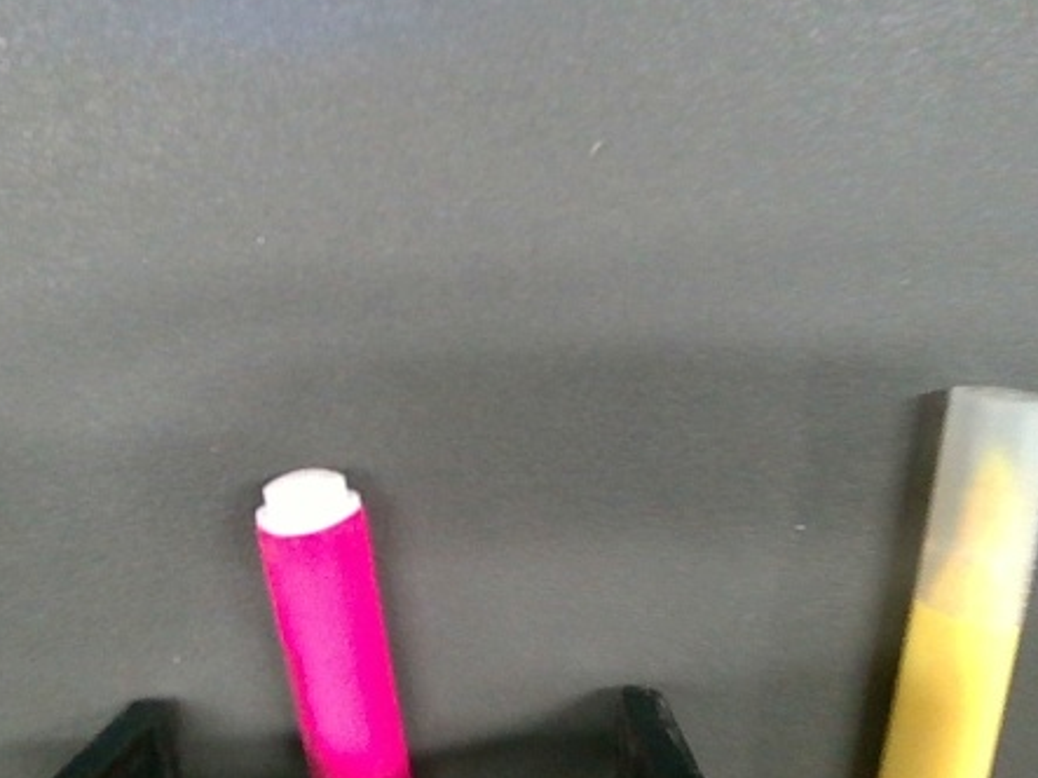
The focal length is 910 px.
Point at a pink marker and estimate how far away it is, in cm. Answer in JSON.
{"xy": [312, 519], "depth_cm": 13.0}
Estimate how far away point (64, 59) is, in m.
0.122
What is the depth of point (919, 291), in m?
0.137
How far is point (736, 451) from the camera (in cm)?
14.1
